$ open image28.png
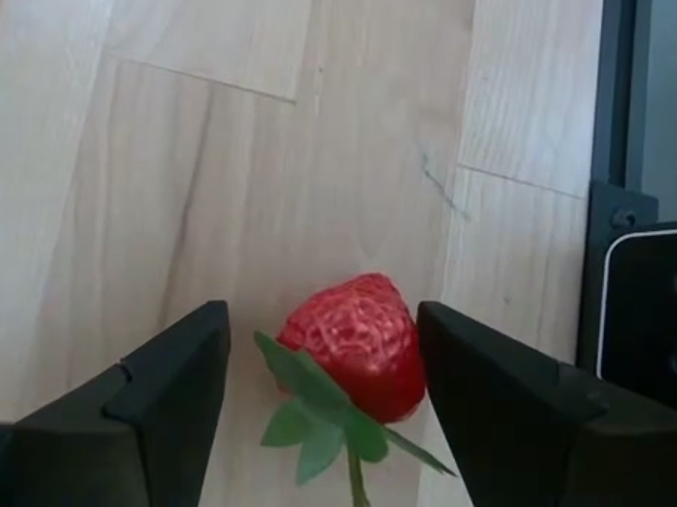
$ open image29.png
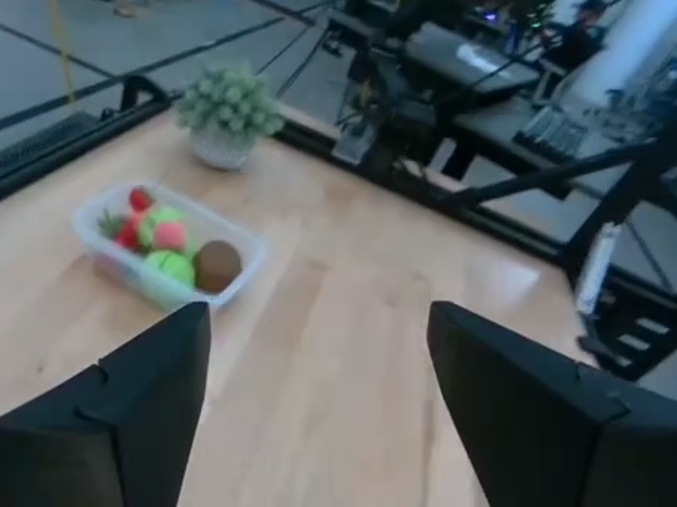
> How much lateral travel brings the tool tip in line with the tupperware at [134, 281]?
left 14.7 cm
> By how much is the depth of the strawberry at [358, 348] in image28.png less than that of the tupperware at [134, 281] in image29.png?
35.6 cm
